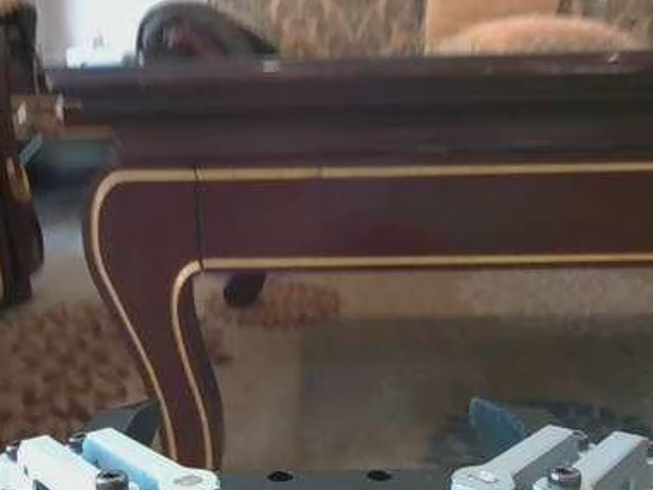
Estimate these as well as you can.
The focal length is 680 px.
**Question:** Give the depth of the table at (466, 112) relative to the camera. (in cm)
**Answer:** 64 centimetres

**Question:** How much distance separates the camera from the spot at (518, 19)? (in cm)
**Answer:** 194 centimetres

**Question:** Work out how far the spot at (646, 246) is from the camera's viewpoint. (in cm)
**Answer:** 70 centimetres

